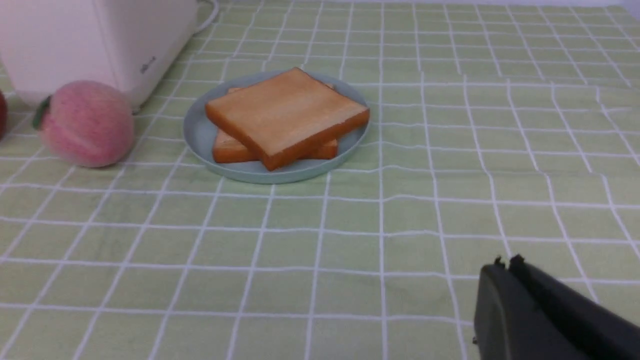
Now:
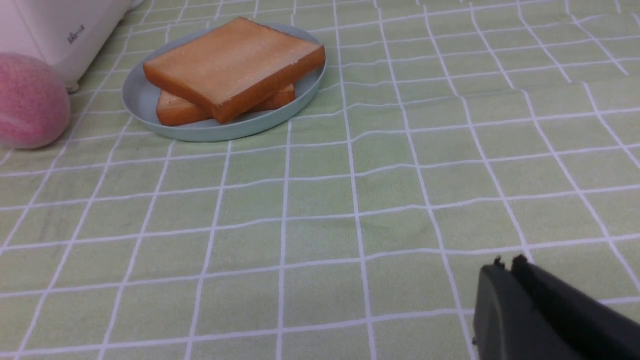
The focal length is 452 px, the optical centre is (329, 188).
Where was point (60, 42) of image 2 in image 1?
[133, 72]
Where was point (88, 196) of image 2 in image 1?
[142, 222]
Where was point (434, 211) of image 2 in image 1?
[453, 281]
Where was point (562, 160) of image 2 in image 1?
[574, 248]
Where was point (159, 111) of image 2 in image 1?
[214, 149]
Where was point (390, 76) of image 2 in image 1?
[425, 141]
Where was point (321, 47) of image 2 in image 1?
[367, 109]
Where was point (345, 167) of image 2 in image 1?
[375, 225]
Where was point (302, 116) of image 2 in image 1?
[340, 170]
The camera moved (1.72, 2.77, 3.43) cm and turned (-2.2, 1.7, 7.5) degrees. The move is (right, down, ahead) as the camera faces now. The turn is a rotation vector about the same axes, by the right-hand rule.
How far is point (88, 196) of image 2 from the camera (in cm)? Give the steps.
Same point in image 1: (142, 222)
Lens distortion: small
Without the rotation = (142, 222) rotated by (2.2, -1.7, -7.5) degrees = (132, 230)
Disparity in x = 132 - 88 = 44 px
Pixels from centre = 132 - 329 = -197 px
Depth = (focal length * move right - pixels from centre * move ahead) / disparity = (452 * 1.72 - (-197) * 3.43) / 44 = (777.44 - (-675.71)) / 44 = 1453.15 / 44 = 33.0 cm
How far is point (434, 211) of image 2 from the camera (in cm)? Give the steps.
Same point in image 1: (453, 281)
Lens distortion: small
Without the rotation = (453, 281) rotated by (2.2, -1.7, -7.5) degrees = (448, 247)
Disparity in y = 247 - 211 = 36 px
Pixels from centre = 247 - 188 = 59 px
Depth = (focal length * move down - pixels from centre * move ahead) / disparity = (452 * 2.77 - 59 * 3.43) / 36 = (1252.04 - 202.37) / 36 = 1049.67 / 36 = 29.2 cm
